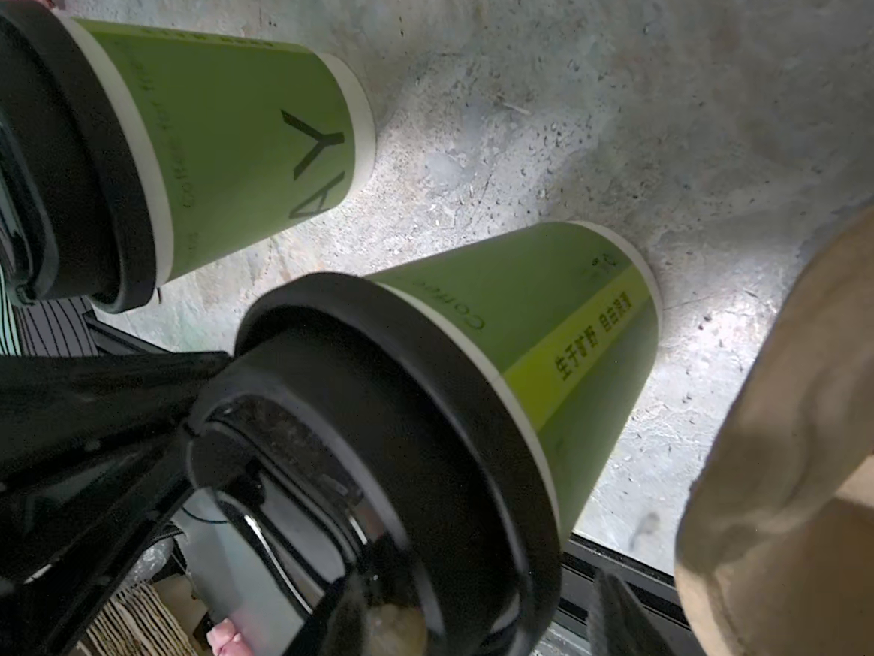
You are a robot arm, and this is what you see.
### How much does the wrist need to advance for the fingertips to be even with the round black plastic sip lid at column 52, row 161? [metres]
0.074

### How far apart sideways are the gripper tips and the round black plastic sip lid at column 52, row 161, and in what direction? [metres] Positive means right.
-0.109

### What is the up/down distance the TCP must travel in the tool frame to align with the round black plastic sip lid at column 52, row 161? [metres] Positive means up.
0.062

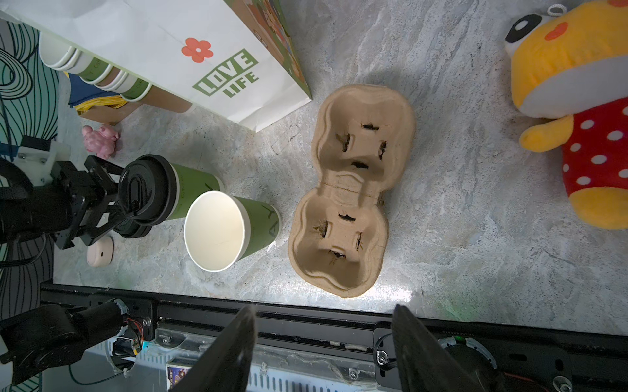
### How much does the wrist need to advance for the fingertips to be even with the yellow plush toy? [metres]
0.155

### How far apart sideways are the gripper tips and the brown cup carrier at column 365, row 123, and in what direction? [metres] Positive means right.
0.056

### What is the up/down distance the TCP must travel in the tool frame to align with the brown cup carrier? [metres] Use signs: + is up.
0.036

